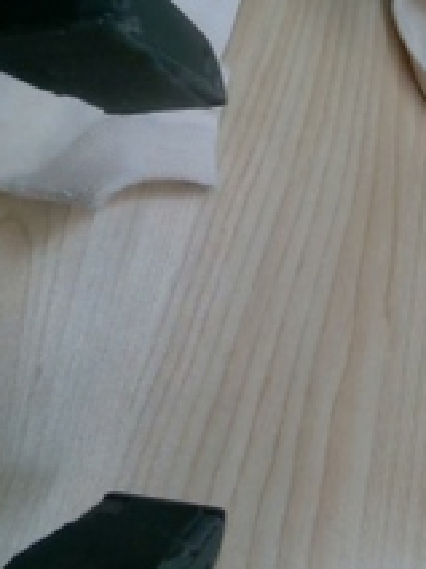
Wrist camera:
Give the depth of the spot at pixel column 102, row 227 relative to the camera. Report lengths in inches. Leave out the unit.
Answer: 6.0
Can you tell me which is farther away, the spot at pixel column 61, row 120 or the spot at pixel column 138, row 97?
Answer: spot at pixel column 61, row 120
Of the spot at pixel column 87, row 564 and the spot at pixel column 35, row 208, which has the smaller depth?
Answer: spot at pixel column 87, row 564
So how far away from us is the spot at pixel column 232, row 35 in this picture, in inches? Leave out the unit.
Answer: 7.6
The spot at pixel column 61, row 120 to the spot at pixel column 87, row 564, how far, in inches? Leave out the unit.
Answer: 4.3
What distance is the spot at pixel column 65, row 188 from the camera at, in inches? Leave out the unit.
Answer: 5.8
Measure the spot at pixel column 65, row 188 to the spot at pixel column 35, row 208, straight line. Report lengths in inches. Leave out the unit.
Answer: 0.4
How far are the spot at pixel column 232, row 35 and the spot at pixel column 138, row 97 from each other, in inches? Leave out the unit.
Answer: 4.7
